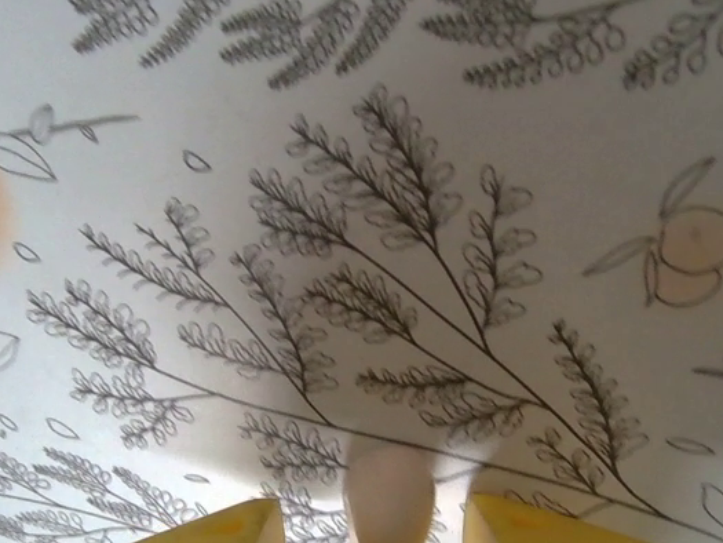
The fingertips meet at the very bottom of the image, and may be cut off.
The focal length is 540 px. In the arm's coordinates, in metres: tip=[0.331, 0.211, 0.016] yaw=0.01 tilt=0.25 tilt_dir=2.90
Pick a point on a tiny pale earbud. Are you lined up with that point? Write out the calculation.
Tiny pale earbud: at (391, 510)
Where the gripper would land: (374, 521)
Gap right in the picture: about 0.004 m
Gap up in the picture: about 0.008 m
Picture right, in the arm's axes = (cos(yaw), sin(yaw)) = (cos(0.01), sin(0.01)) = (1.000, 0.010)
Picture up, in the arm's axes = (-sin(yaw), cos(yaw)) = (-0.010, 1.000)
Move = gap right * picture right + gap up * picture up = 0.004 * (1.000, 0.010) + 0.008 * (-0.010, 1.000) = (0.004, 0.008) m
Target = tip + move = (0.331, 0.211) + (0.004, 0.008) = (0.335, 0.219) m
Length of the move = sqrt(0.004^2 + 0.008^2) = 0.009 m
Lined up (within 0.02 m)? 0.009 < 0.02, so yes
